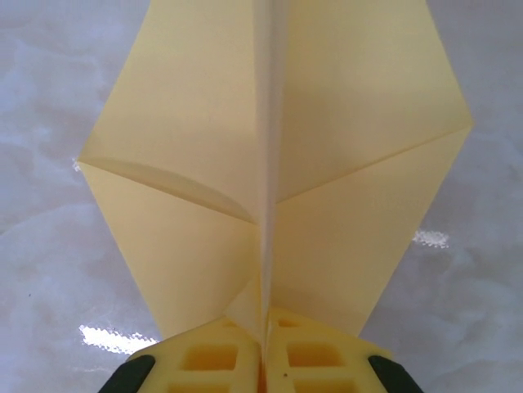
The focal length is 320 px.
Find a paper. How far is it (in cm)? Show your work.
Pixel: (273, 145)
Endpoints: (83, 172), (445, 172)
Span in pixels = 445 - 83 = 362 px
Actual span ≈ 10.7 cm
Depth = focal length * actual span / span in pixels = 320 * 10.7 / 362 = 9.5 cm
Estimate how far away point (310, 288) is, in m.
0.095
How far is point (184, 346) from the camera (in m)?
0.067
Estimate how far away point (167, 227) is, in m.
0.095
